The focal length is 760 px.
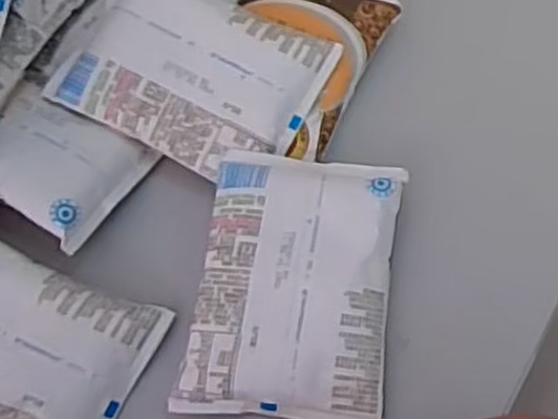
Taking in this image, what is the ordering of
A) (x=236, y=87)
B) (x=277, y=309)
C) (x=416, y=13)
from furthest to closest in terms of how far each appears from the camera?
(x=416, y=13)
(x=236, y=87)
(x=277, y=309)

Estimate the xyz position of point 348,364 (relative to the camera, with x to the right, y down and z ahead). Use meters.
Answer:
(0.033, 0.072, 0.356)

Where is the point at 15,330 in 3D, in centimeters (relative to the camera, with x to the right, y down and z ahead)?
(-12.0, 5.7, 38.9)

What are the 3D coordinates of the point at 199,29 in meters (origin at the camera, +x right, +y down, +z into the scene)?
(-0.040, -0.096, 0.422)

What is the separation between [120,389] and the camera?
1.272ft

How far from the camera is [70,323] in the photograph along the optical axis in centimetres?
38.9

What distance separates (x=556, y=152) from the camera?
398 millimetres

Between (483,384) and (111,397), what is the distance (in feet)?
0.581

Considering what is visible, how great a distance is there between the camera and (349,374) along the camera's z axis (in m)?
0.356

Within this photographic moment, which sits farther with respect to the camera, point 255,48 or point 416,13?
point 416,13

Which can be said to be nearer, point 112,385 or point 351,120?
point 112,385

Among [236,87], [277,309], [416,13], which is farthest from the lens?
[416,13]

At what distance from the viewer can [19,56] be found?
1.419 ft

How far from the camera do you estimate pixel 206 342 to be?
1.218 feet

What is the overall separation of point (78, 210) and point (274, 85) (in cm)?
11.8

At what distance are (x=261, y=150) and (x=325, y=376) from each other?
126 millimetres

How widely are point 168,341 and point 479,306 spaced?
0.513 ft

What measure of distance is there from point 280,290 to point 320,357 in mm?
38

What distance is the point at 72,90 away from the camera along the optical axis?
43.9 centimetres

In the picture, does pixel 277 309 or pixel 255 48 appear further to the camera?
pixel 255 48

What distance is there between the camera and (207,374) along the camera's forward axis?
0.368 m

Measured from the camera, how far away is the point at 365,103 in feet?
1.440

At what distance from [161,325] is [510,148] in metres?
0.206
